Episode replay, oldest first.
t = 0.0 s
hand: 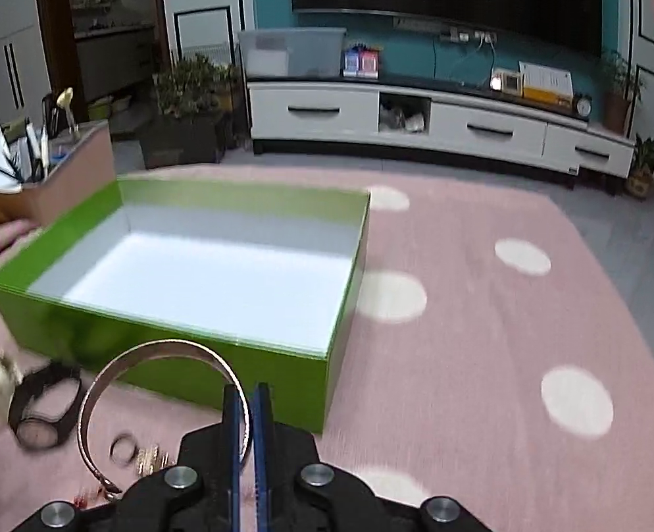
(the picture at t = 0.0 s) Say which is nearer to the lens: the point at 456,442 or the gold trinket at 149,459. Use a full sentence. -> Between the point at 456,442 and the gold trinket at 149,459, the lens is nearest to the gold trinket at 149,459.
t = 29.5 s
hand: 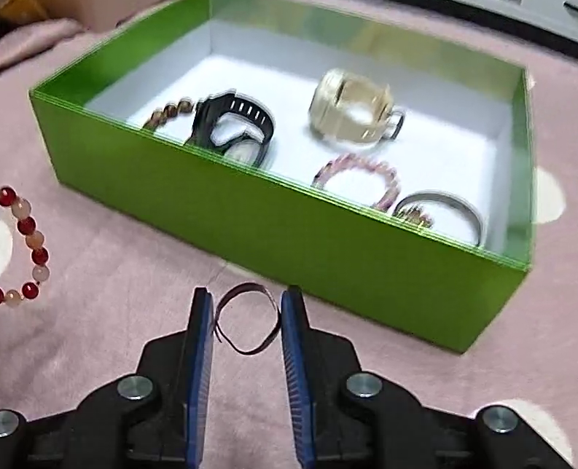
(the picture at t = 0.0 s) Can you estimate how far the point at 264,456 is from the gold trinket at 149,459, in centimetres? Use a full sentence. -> The gold trinket at 149,459 and the point at 264,456 are 15.8 centimetres apart.
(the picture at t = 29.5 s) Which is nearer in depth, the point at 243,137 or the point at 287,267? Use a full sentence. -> In the comparison between the point at 243,137 and the point at 287,267, the closer to the camera is the point at 287,267.
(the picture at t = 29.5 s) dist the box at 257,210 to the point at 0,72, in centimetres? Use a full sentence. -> The estimated distance from the point at 0,72 to the box at 257,210 is 35.7 centimetres.
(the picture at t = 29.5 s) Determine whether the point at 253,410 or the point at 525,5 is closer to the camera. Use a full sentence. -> From the camera's viewpoint, the closer of the point at 253,410 and the point at 525,5 is the point at 253,410.
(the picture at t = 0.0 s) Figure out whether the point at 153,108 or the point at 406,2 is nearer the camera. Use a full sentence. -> For the point at 406,2 versus the point at 153,108, closer to the camera is the point at 406,2.
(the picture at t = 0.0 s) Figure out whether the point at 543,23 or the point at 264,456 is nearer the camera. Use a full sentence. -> Between the point at 543,23 and the point at 264,456, the nearer to the camera turns out to be the point at 264,456.
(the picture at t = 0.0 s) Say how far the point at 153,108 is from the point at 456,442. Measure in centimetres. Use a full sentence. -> The direct distance between the point at 153,108 and the point at 456,442 works out to 354.7 centimetres.
